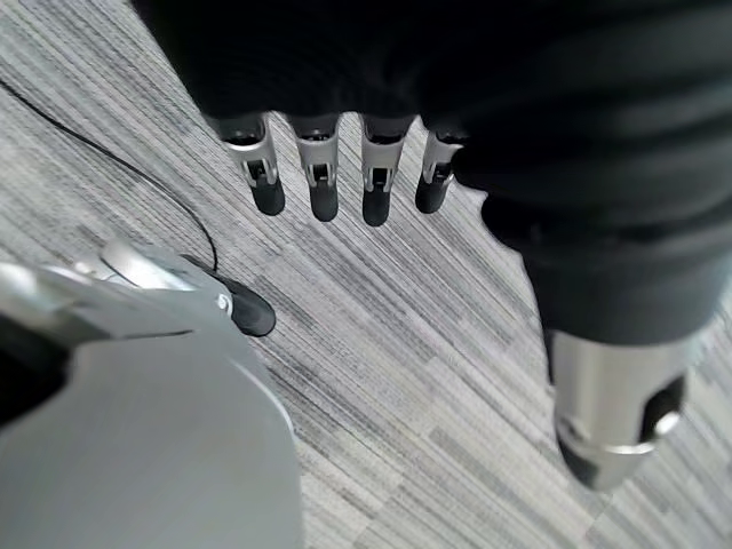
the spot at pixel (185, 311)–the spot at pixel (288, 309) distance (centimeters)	35.9
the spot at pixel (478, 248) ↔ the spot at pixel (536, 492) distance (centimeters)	54.7
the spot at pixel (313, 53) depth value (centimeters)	6.0
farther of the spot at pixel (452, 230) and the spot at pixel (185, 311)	spot at pixel (452, 230)
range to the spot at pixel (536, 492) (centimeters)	77.5
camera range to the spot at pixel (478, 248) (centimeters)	68.1
